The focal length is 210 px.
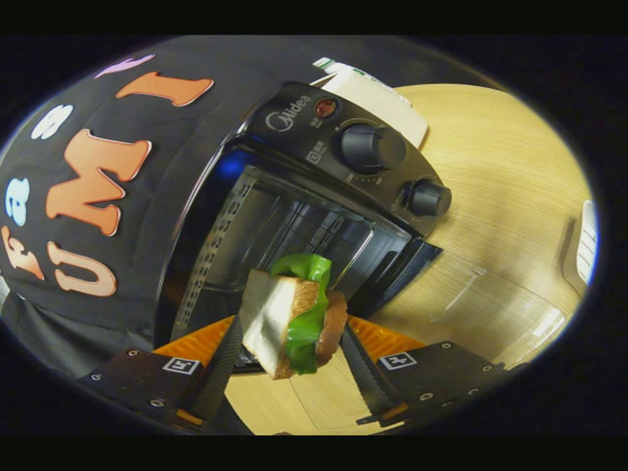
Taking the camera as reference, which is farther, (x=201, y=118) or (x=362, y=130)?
(x=201, y=118)

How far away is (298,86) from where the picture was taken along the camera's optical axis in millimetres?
77

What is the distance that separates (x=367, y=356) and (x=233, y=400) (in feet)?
1.580

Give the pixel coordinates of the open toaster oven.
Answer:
[313,196]

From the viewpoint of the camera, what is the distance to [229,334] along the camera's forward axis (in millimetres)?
107

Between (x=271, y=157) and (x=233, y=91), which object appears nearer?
(x=271, y=157)

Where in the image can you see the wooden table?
[502, 216]

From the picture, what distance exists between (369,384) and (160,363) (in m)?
0.091

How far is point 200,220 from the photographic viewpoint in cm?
8.7

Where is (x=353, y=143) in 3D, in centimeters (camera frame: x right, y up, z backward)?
(2.0, 5.0, -9.4)

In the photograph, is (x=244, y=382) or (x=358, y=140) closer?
(x=358, y=140)

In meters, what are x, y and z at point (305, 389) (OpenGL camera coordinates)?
(-0.002, -0.230, -0.211)

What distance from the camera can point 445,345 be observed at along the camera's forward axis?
7.7cm

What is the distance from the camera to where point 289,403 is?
0.217m

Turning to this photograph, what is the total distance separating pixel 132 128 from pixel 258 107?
0.588m

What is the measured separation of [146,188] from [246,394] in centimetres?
63.4

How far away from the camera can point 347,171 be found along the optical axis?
10.3cm

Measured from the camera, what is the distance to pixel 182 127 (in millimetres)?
420

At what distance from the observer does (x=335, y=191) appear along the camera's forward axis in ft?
0.364
